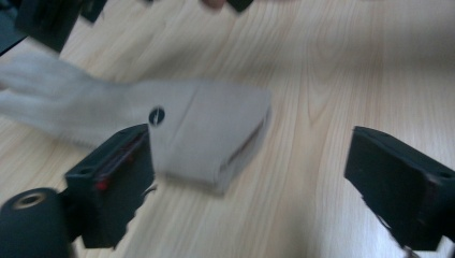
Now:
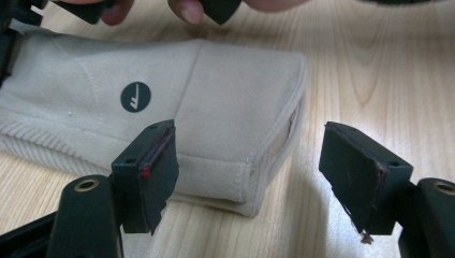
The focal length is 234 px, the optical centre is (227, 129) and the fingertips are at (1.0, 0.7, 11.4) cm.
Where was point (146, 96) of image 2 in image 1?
[163, 115]
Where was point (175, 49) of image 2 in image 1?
[184, 83]
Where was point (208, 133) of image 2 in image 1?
[198, 141]
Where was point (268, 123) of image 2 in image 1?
[238, 135]
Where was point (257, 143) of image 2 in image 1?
[228, 148]
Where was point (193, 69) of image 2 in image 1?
[194, 97]
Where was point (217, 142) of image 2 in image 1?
[203, 147]
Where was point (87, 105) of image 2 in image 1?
[127, 120]
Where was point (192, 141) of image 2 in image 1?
[187, 145]
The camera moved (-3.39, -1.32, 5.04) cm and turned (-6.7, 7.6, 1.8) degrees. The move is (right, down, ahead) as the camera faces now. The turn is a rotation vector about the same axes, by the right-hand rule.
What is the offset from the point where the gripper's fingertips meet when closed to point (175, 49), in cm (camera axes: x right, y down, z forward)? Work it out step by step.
Match in image 1: (184, 83)
Lens distortion: small
Corrected for the turn = (184, 83) rotated by (6.7, -7.6, -1.8) degrees = (147, 54)
Disparity in x = 147 − 175 = -28 px
Pixels from centre = 147 − 227 = -80 px
Depth = (focal length × move right − pixels from centre × move ahead) / disparity = (234 × (-3.39) − (-80) × 5.04) / (-28) = (-793.26 − (-403.2)) / (-28) = -390.06 / (-28) = 13.9 cm
Right of the camera = (x − centre x) × depth / focal length = (175 − 227) × 13.9 / 234 = -3.1 cm
Down from the camera = (y − centre y) × depth / focal length = (49 − 129) × 13.9 / 234 = -4.8 cm
Offset = (right, down, depth) − fingertips = (-3.1, -4.8, 13.9) − (1.0, 0.7, 11.4) = (-4.1, -5.5, 2.5) cm
Between the fingers? no
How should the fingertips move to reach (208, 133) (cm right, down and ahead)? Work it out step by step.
Match in image 1: (198, 141)
Lens distortion: small
Corrected for the turn = (198, 141) rotated by (6.7, -7.6, -1.8) degrees = (166, 115)
Disparity in x = 166 − 208 = -42 px
Pixels from centre = 166 − 227 = -61 px
Depth = (focal length × move right − pixels from centre × move ahead) / disparity = (234 × (-3.39) − (-61) × 5.04) / (-42) = (-793.26 − (-307.44)) / (-42) = -485.82 / (-42) = 11.6 cm
Right of the camera = (x − centre x) × depth / focal length = (208 − 227) × 11.6 / 234 = -0.9 cm
Down from the camera = (y − centre y) × depth / focal length = (133 − 129) × 11.6 / 234 = 0.2 cm
Offset = (right, down, depth) − fingertips = (-0.9, 0.2, 11.6) − (1.0, 0.7, 11.4) = (-1.9, -0.5, 0.2) cm
Between the fingers? yes
